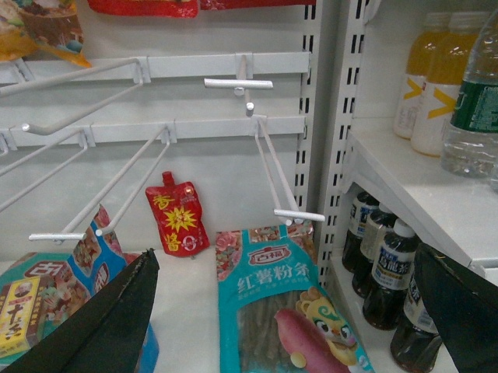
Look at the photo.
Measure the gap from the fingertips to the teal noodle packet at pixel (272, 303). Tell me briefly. Close to 403 millimeters.
